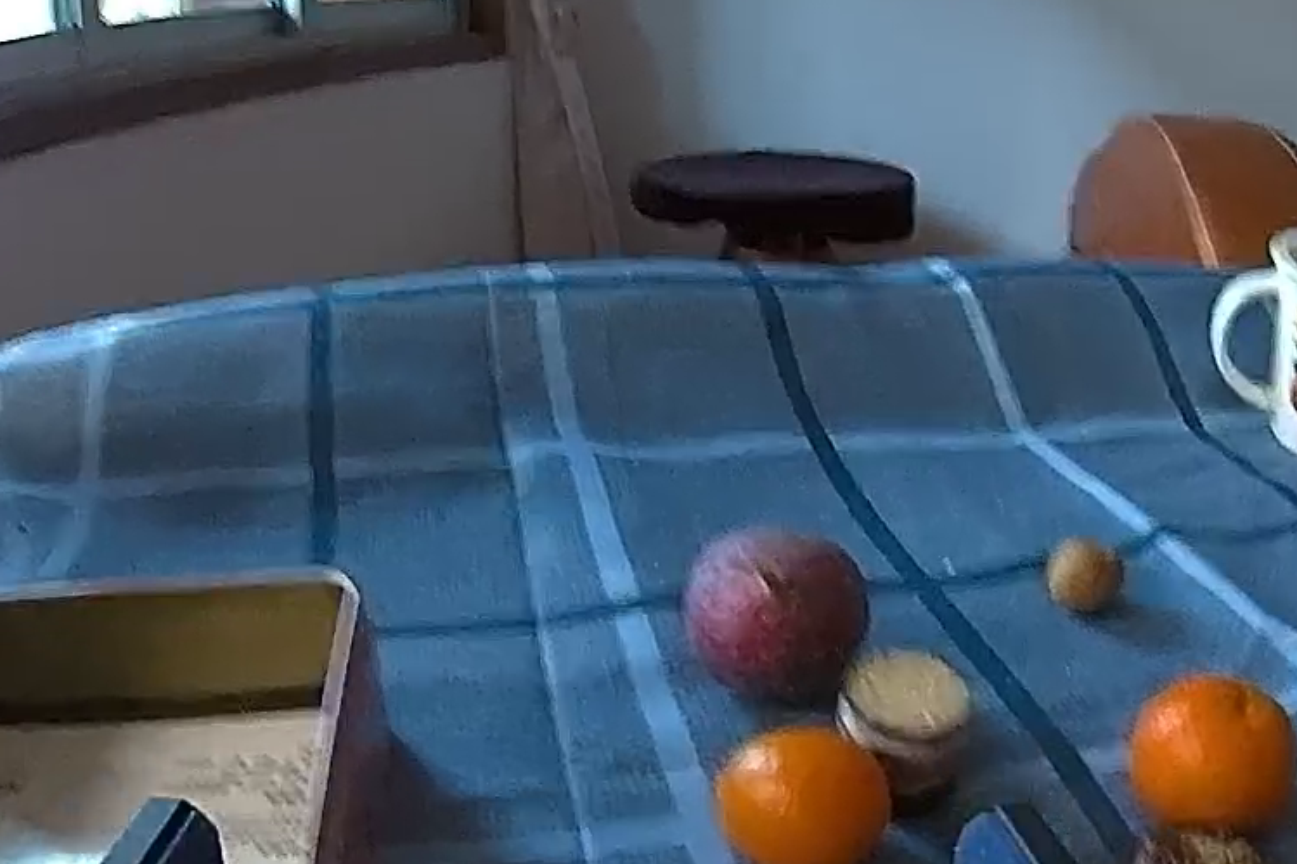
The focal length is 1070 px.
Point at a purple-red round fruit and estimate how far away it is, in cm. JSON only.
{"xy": [778, 608], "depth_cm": 27.7}
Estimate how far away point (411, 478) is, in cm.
42.1
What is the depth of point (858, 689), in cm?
25.9
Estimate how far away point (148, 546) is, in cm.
38.9
